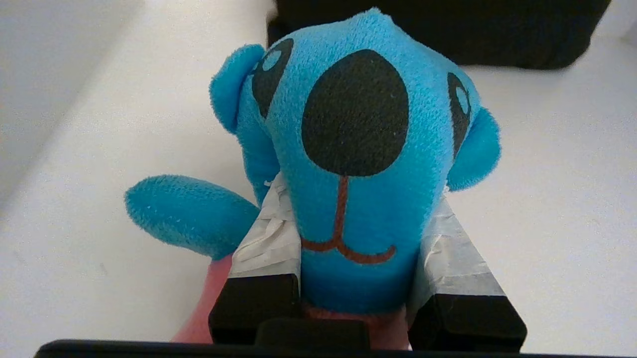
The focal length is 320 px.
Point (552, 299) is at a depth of 8.6 in.
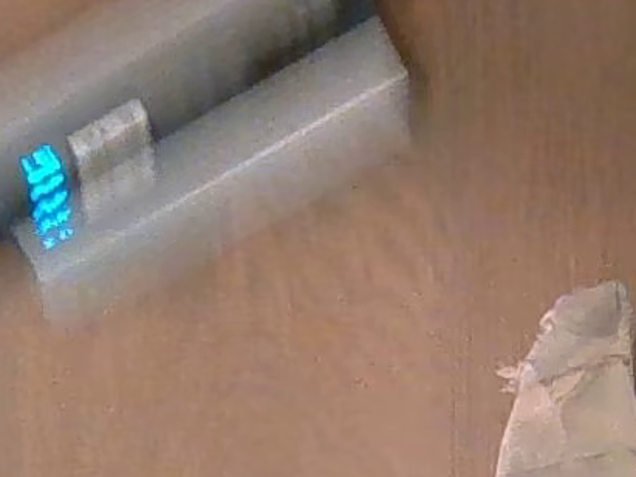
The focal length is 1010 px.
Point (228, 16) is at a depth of 20.1 in.
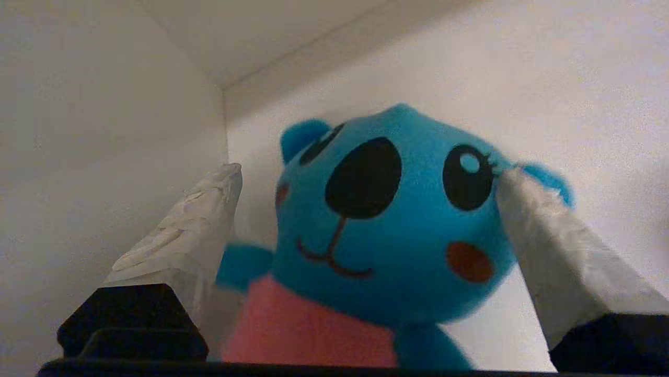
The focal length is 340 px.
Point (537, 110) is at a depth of 8.3 in.
